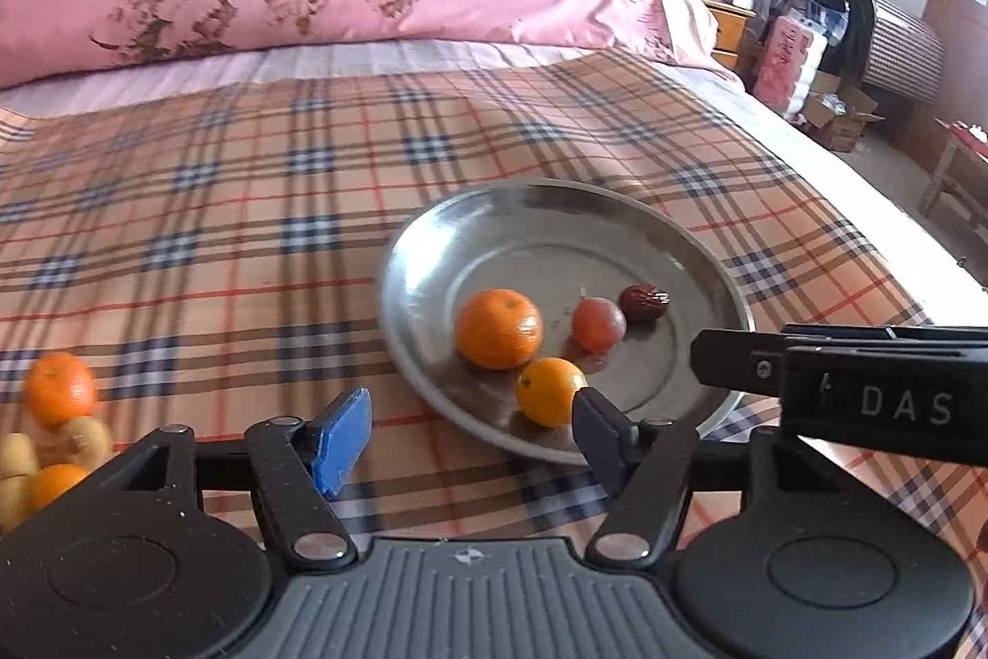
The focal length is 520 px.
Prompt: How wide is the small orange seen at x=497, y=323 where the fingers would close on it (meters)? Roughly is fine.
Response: ~0.04 meters

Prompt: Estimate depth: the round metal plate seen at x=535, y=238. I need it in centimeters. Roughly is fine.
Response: ~34 centimeters

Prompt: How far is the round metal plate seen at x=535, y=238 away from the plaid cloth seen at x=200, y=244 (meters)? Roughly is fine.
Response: ~0.22 meters

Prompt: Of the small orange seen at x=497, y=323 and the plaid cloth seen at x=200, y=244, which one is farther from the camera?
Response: the plaid cloth

